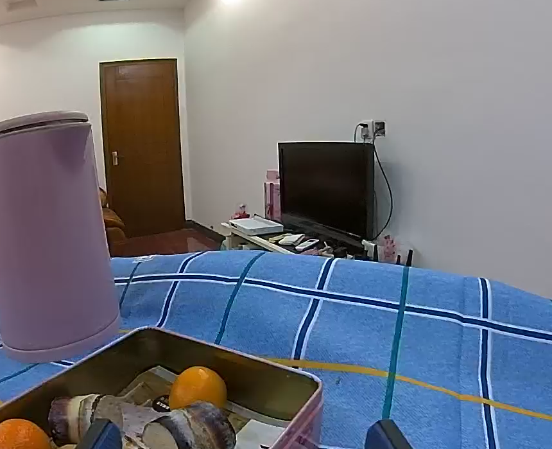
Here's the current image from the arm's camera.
Prompt: If I'm looking through this camera, how far away is the blue checked tablecloth near (x=494, y=366) (cm)?
Response: The camera is 27 centimetres from the blue checked tablecloth near (x=494, y=366).

Prompt: Need the closer of the surface at (x=290, y=66) and the surface at (x=392, y=71) to the camera.
Response: Should be the surface at (x=392, y=71).

Prompt: Distance of the surface at (x=128, y=212) from the lens (cm)?
Response: Maybe 420 centimetres.

Prompt: How much farther from the camera is the surface at (x=206, y=31) than the surface at (x=47, y=390) (cm)?
Response: About 337 centimetres further away.

Prompt: what is distance of the surface at (x=40, y=308) to the camera
Answer in cm.
Response: The surface at (x=40, y=308) sits about 30 centimetres away.

Prompt: how far is it the surface at (x=47, y=390) to the blue checked tablecloth near (x=494, y=366)
Answer in cm.
Response: About 33 centimetres apart.

Prompt: distance camera the surface at (x=391, y=216)
Answer in cm.
Response: 178 centimetres.

